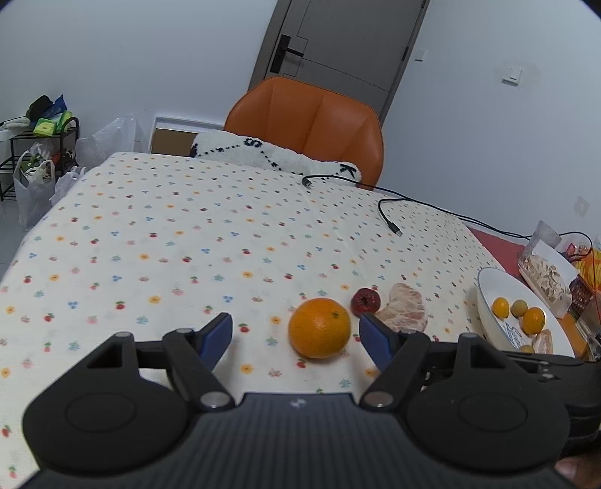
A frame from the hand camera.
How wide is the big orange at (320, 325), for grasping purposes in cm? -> 4.0 cm
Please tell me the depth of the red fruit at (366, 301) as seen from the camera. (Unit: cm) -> 22.3 cm
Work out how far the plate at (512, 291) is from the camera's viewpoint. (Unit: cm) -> 32.1 cm
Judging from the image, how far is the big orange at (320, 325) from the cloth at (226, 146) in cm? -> 64.1 cm
